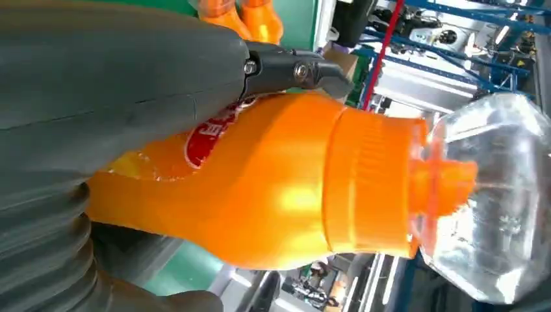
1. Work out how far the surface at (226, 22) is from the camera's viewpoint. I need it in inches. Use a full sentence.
Measured from the camera, the surface at (226, 22) is 14.8 in away.
